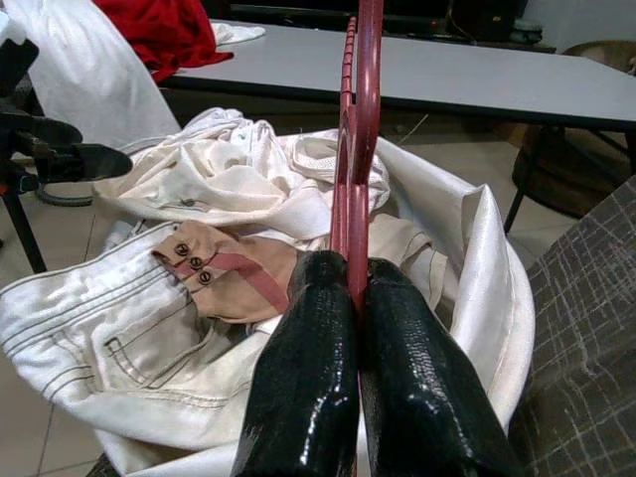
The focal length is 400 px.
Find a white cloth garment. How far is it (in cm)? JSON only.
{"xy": [91, 81], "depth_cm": 70.4}
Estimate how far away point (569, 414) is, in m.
0.34
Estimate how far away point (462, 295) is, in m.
0.24
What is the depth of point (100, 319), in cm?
25.1
